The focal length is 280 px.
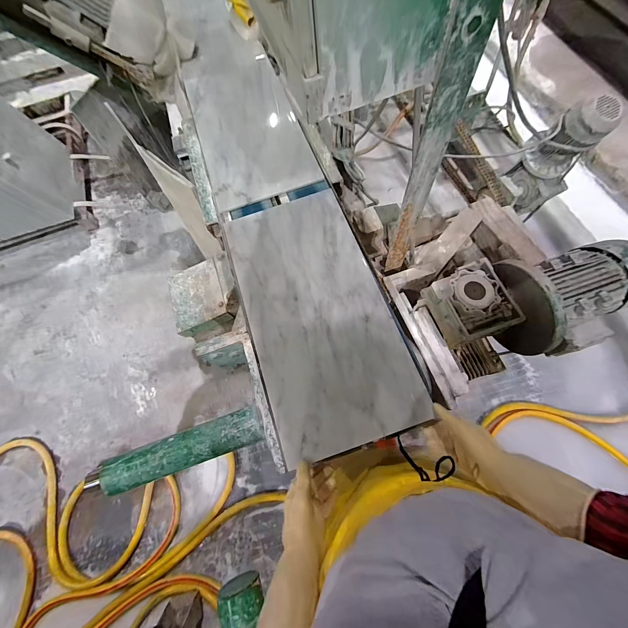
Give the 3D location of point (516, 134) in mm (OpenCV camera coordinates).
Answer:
(1282, -1133, 1740)

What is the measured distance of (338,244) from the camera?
683 millimetres

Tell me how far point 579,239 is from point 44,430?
9.269 ft

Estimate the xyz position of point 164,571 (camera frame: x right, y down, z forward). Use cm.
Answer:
(-57.0, 98.3, 104.9)

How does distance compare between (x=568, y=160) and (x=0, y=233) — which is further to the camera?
(x=0, y=233)

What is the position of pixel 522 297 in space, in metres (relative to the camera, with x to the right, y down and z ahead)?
(0.387, -0.031, 0.510)

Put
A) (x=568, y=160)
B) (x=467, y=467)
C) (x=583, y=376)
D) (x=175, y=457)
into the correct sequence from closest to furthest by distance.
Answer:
(x=467, y=467)
(x=175, y=457)
(x=568, y=160)
(x=583, y=376)

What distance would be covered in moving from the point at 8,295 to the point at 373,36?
2.210 m

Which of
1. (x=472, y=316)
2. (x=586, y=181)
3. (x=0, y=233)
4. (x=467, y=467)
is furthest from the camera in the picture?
(x=586, y=181)

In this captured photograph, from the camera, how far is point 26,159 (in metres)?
1.394

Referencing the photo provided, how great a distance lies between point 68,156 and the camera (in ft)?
5.529

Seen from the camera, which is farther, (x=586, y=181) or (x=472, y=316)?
(x=586, y=181)

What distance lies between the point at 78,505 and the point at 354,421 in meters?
1.329

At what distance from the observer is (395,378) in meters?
0.563

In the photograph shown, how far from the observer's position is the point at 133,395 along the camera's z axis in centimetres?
133.0

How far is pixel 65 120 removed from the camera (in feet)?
5.794

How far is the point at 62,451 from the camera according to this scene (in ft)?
4.003

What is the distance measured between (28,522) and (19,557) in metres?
0.116

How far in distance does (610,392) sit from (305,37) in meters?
1.763

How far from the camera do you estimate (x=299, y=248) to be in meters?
0.689

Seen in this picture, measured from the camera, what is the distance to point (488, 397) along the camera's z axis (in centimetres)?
125.7

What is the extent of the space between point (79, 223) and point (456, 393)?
2.081 m

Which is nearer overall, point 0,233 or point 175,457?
point 175,457
